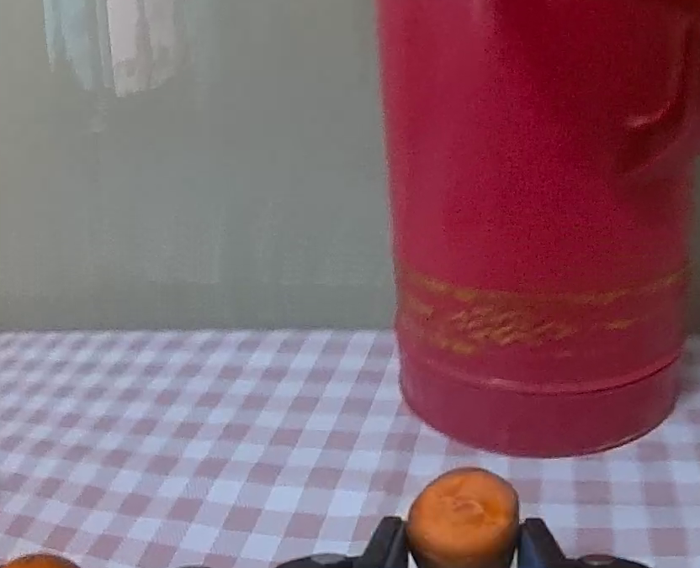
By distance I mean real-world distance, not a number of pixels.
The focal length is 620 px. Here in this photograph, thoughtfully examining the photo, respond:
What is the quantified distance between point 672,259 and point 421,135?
120 millimetres

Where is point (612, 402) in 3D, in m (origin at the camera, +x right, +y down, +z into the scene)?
(0.115, 0.051, 0.256)

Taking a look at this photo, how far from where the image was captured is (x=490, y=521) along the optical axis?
0.395ft

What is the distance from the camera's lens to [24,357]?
0.448m

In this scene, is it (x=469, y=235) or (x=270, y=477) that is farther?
(x=270, y=477)

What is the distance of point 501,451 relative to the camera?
0.272 m

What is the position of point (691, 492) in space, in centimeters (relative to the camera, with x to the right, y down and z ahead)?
(14.3, 8.6, 22.6)

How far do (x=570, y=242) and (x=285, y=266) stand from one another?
24.7 cm

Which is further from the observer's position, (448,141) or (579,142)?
(448,141)

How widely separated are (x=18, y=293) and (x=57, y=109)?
0.184 metres

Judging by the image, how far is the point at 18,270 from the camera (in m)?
0.526

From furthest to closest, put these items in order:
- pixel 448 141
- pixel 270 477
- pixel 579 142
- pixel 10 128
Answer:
pixel 10 128 → pixel 270 477 → pixel 448 141 → pixel 579 142

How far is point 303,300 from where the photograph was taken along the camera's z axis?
0.449 m

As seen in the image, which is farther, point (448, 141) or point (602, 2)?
point (448, 141)

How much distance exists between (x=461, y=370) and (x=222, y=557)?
132mm

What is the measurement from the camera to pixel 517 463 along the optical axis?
0.265 metres

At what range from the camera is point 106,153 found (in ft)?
1.485

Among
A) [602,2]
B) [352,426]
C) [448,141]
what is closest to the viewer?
[602,2]

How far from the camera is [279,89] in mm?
397

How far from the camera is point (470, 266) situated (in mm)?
256

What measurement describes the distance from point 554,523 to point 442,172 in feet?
0.489

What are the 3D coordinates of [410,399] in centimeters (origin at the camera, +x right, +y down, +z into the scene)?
(3.0, 5.9, 31.6)

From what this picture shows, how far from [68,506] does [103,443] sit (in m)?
0.052
